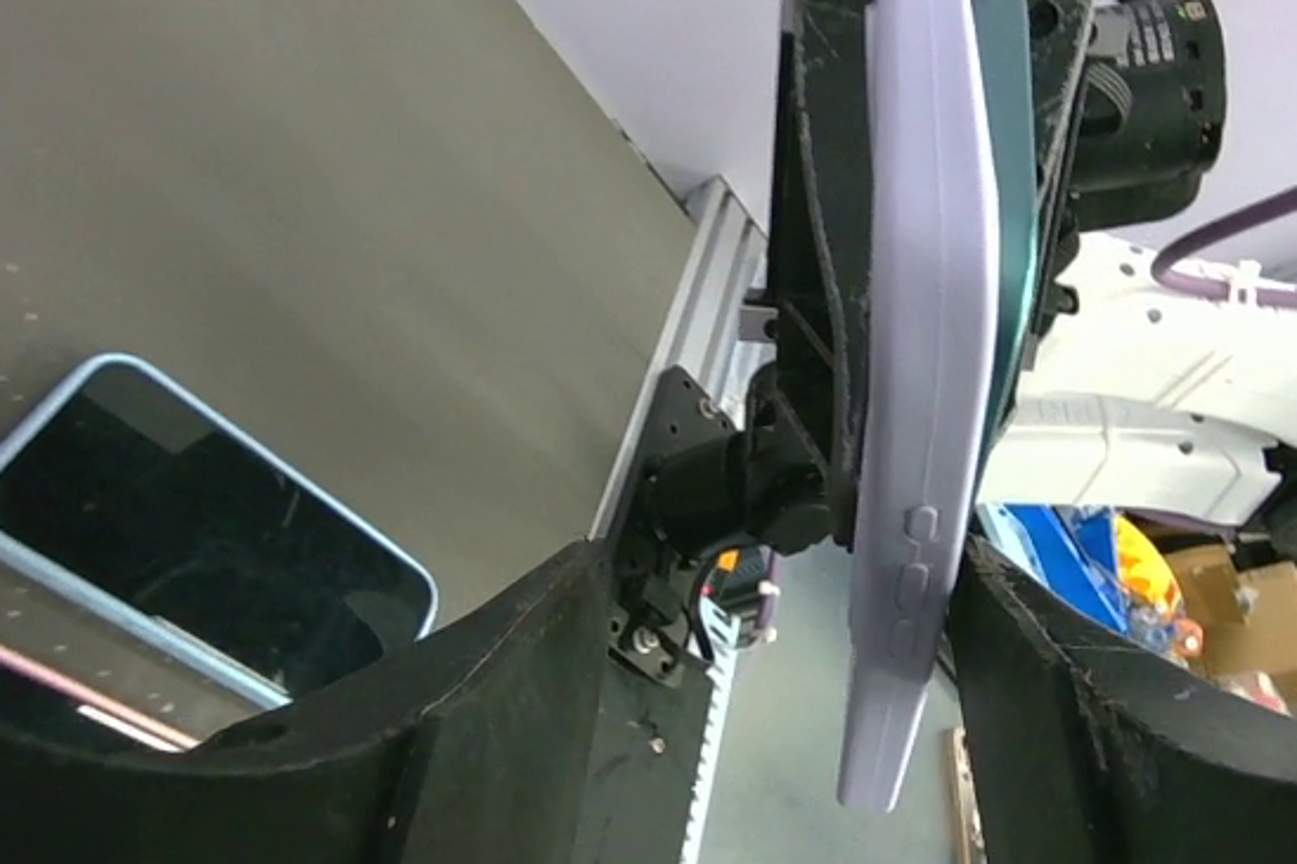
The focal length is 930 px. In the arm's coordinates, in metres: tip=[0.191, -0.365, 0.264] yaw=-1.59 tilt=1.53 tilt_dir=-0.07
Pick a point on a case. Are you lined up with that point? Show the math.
Case: pixel (924, 346)
Spot straight below the gripper: (103, 801)
Offset right in the picture ≈ -0.029 m, ignoring height (the point only appears right of the landing spot because of the viewpoint)
Offset up in the picture ≈ 0.002 m
Picture right, in the arm's axes = (cos(yaw), sin(yaw)) = (cos(-1.59), sin(-1.59)) = (-0.019, -1.000)
Picture up, in the arm's axes = (-sin(yaw), cos(yaw)) = (1.000, -0.019)
Move = offset right * picture right + offset up * picture up = -0.029 * (-0.019, -1.000) + 0.002 * (1.000, -0.019) = (0.003, 0.029) m
Goal = tip + move = (0.191, -0.365) + (0.003, 0.029) = (0.194, -0.336) m
Distance to move = sqrt(0.003^2 + 0.029^2) = 0.029 m
Lined up (within 0.02 m)? 0.029 >= 0.02, so no
